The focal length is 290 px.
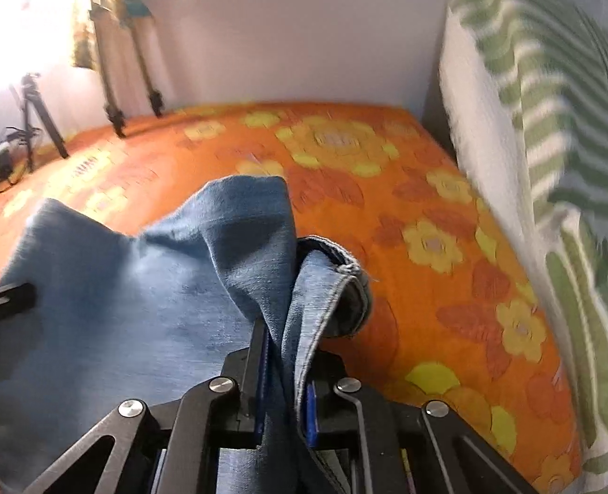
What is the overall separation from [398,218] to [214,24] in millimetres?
450

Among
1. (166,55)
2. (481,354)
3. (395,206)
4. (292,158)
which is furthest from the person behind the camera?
(166,55)

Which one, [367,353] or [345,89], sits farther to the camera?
[345,89]

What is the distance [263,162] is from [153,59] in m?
0.341

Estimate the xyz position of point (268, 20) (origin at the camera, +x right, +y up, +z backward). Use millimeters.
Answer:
(-52, 400, -394)

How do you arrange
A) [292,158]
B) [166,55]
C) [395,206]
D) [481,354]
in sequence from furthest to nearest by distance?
[166,55] > [292,158] > [395,206] > [481,354]

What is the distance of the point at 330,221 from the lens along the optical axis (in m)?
0.288

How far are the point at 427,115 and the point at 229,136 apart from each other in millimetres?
426

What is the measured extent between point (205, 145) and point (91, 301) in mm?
297

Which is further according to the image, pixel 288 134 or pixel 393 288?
pixel 288 134

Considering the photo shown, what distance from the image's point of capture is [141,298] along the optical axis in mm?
157

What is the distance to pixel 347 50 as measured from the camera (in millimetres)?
448

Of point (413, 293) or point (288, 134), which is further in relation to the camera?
point (288, 134)

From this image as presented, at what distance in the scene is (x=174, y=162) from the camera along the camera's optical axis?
36.1 centimetres

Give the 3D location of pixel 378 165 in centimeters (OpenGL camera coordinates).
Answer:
(9.9, 10.7, -36.5)

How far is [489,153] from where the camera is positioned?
0.339 m

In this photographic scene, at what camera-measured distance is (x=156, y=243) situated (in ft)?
0.577

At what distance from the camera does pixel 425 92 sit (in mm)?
513

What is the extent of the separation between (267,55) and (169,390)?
533mm

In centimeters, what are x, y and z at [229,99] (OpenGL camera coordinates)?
(-14.0, 28.9, -50.4)

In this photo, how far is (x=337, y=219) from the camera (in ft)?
0.952

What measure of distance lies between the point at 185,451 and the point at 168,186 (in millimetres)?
331

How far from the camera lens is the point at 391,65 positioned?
1.544ft
